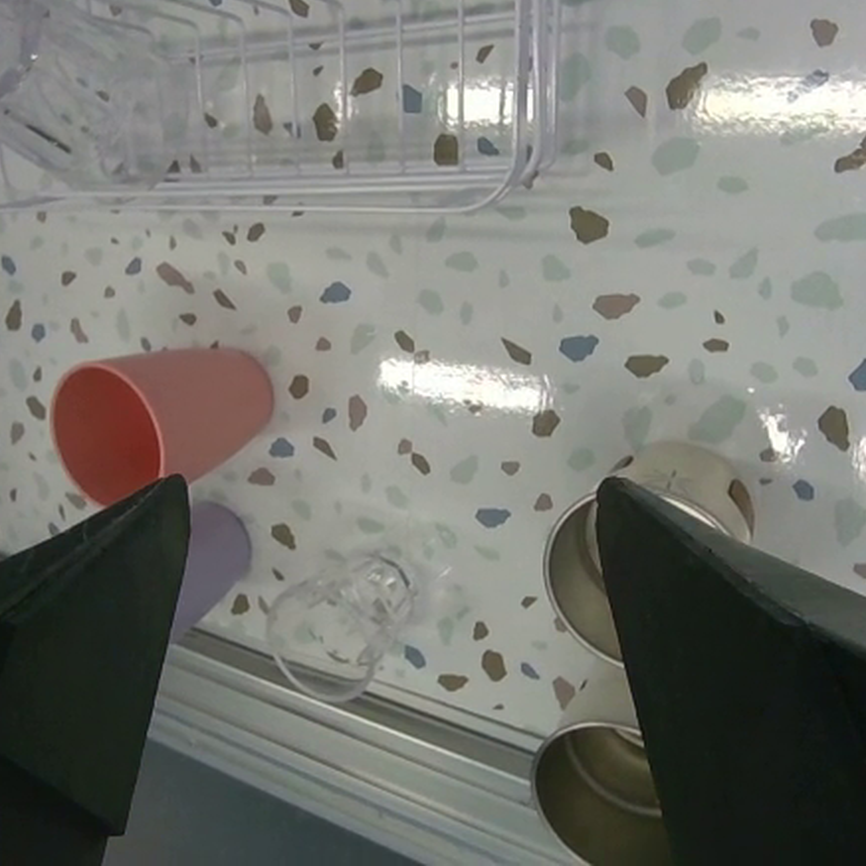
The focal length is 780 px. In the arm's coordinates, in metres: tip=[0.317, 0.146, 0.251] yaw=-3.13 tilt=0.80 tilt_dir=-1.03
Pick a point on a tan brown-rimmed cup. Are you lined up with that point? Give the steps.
Tan brown-rimmed cup: pixel (684, 474)
Going straight down, the gripper lands at: (639, 346)
Gap right in the image ≈ 0.029 m
Gap up in the image ≈ -0.044 m
Image right, in the arm's axes = (cos(yaw), sin(yaw)) = (cos(-3.13), sin(-3.13)) = (-1.000, -0.012)
Image up, in the arm's axes = (-sin(yaw), cos(yaw)) = (0.012, -1.000)
Move = gap right · image right + gap up · image up = 0.029 · (-1.000, -0.012) + (-0.044) · (0.012, -1.000) = (-0.030, 0.044) m
Goal = tip + move = (0.317, 0.146) + (-0.030, 0.044) = (0.287, 0.190) m
Distance to move = √((-0.030)² + 0.044²) = 0.053 m
Lined up (within 0.02 m)? 0.053 ≥ 0.02, so no
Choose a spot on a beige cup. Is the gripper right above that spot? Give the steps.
Beige cup: pixel (591, 775)
Going straight down, the gripper lands at: (639, 346)
Gap right in the image ≈ -0.003 m
Gap up in the image ≈ -0.205 m
Image right, in the arm's axes = (cos(yaw), sin(yaw)) = (cos(-3.13), sin(-3.13)) = (-1.000, -0.012)
Image up, in the arm's axes = (-sin(yaw), cos(yaw)) = (0.012, -1.000)
Move = gap right · image right + gap up · image up = -0.003 · (-1.000, -0.012) + (-0.205) · (0.012, -1.000) = (0.001, 0.205) m
Goal = tip + move = (0.317, 0.146) + (0.001, 0.205) = (0.318, 0.351) m
Distance to move = √(0.001² + 0.205²) = 0.205 m
Lined up (within 0.02 m)? 0.205 ≥ 0.02, so no
